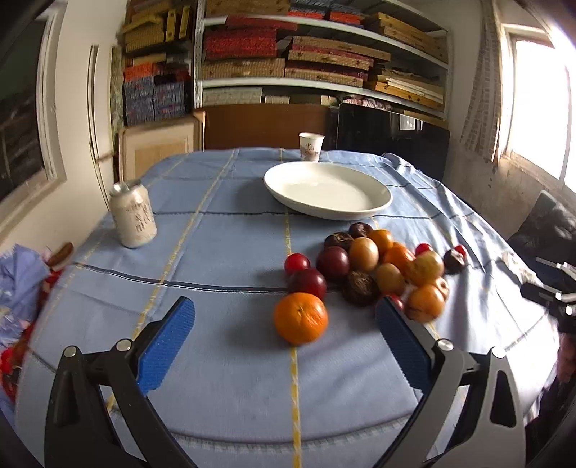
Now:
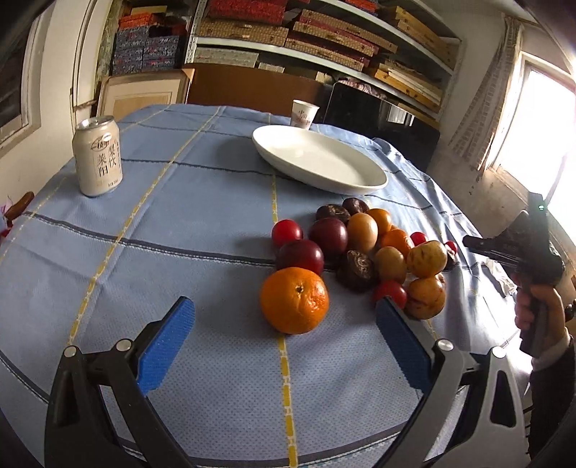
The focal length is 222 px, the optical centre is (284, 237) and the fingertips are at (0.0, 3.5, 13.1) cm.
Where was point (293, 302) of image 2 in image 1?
[296, 320]
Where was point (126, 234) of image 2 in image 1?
[167, 278]
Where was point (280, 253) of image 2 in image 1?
[289, 282]
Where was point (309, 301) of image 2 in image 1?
[308, 318]
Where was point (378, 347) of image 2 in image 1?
[378, 350]
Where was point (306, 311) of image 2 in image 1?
[306, 326]
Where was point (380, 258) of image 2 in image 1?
[378, 275]
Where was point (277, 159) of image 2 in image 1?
[286, 199]
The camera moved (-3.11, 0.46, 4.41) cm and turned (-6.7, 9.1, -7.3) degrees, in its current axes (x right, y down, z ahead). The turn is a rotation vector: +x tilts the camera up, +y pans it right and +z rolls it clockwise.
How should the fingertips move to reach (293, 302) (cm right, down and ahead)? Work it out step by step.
Match in image 1: (296, 320)
Lens distortion: small
Corrected for the turn = (296, 320) rotated by (6.7, -9.1, 7.3) degrees = (252, 291)
Shift in x = 252 − 293 = -41 px
Pixels from centre = 252 − 284 = -32 px
Depth = (focal length × move right − pixels from centre × move ahead) ÷ shift = (222 × (-3.11) − (-32) × 4.41) ÷ (-41) = (-690.42 − (-141.12)) ÷ (-41) = -549.3 ÷ (-41) = 13.4 cm
Right of the camera ≈ 0.5 cm
Down from the camera ≈ 4.1 cm
From the fingertips = (right, down, depth) − fingertips = (0.5, 4.1, 13.4) − (0.0, 3.5, 13.1) = (0.5, 0.6, 0.3) cm
If I closed now, would that point be between the fingertips? yes
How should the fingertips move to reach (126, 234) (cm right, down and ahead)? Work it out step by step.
Match in image 1: (167, 278)
Lens distortion: too large to triangulate
Depth ≈ 17.5 cm
Right of the camera ≈ -15.3 cm
Down from the camera ≈ -0.3 cm
From the fingertips = (right, down, depth) − fingertips = (-15.3, -0.3, 17.5) − (0.0, 3.5, 13.1) = (-15.3, -3.8, 4.4) cm
If I closed now, would that point be between the fingertips? no
